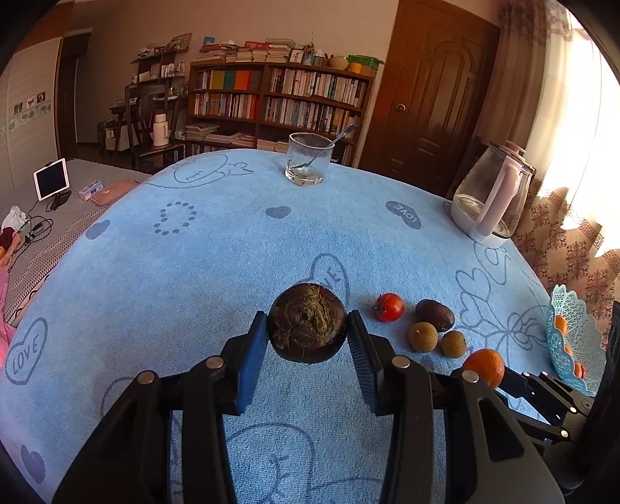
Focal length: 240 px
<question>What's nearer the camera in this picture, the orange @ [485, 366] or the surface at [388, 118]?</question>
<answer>the orange @ [485, 366]</answer>
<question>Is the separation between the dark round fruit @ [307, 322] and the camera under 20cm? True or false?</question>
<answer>true</answer>
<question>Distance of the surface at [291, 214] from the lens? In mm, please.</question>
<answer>approx. 301mm</answer>
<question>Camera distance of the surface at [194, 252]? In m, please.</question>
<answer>approx. 0.22m</answer>
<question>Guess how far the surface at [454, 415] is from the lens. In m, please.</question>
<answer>approx. 0.05m</answer>
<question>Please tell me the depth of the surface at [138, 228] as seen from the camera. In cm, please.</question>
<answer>approx. 22cm</answer>
